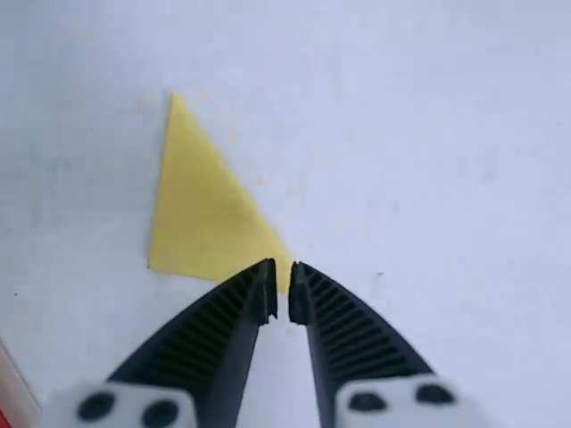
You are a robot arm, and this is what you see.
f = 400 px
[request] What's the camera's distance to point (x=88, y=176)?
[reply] Approximately 18.4 centimetres.
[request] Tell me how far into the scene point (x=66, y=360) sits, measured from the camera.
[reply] Approximately 21.4 centimetres.
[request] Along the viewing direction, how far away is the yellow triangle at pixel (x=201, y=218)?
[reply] Approximately 18.7 centimetres.
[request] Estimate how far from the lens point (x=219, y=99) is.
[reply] Approximately 17.2 centimetres.
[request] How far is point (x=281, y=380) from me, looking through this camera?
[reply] Approximately 21.7 centimetres.
